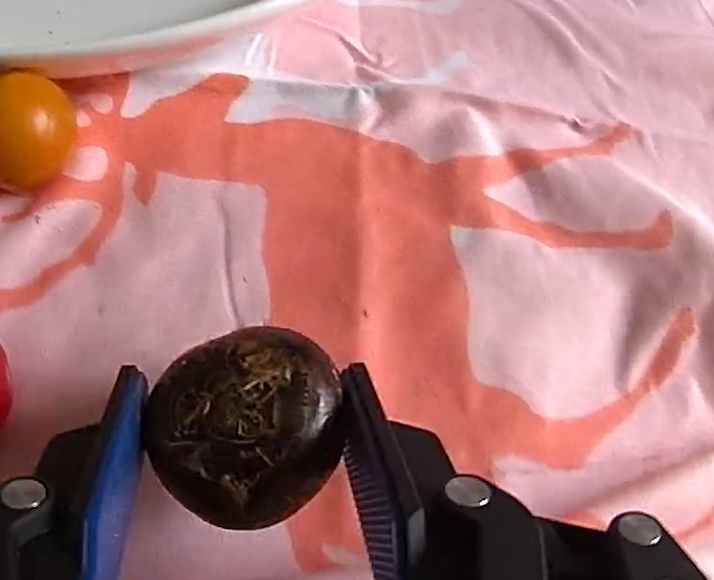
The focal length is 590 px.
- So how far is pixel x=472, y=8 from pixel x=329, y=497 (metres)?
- 0.203 m
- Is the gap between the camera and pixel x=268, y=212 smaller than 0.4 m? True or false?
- true
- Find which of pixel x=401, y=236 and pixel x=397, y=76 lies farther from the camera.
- pixel x=397, y=76
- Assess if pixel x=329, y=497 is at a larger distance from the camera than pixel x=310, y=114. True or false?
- false
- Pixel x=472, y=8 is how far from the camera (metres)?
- 0.232 m
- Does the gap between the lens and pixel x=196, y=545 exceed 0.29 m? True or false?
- false
